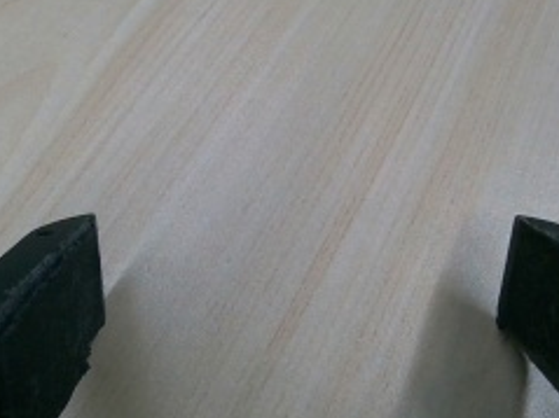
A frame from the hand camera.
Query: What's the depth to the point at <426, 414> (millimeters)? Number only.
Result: 97
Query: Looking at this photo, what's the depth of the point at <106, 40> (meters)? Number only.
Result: 0.14
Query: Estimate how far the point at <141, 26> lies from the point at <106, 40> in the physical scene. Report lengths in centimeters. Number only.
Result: 1
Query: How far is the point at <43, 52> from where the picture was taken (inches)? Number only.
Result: 5
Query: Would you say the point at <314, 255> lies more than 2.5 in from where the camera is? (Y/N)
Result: Y
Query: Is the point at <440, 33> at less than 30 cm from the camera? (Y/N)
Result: Y
